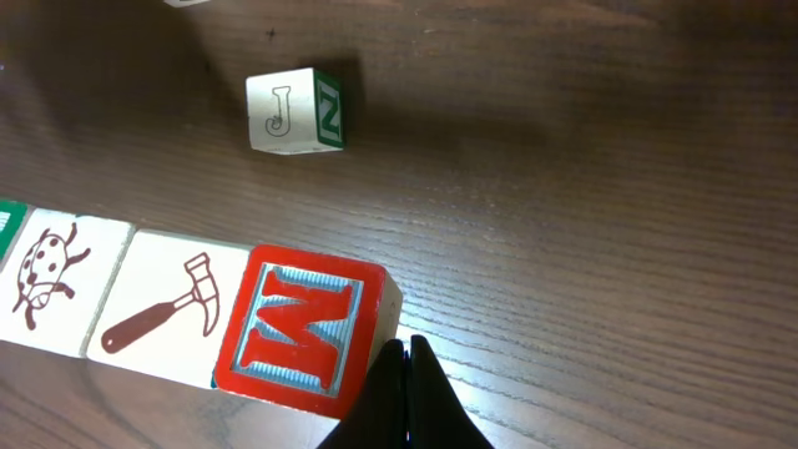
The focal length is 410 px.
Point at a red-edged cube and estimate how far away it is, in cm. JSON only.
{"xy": [314, 319], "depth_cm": 8.1}
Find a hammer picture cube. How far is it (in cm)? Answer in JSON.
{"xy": [158, 332], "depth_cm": 8.9}
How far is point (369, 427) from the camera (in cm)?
6.0
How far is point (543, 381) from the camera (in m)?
0.173
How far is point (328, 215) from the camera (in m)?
0.190
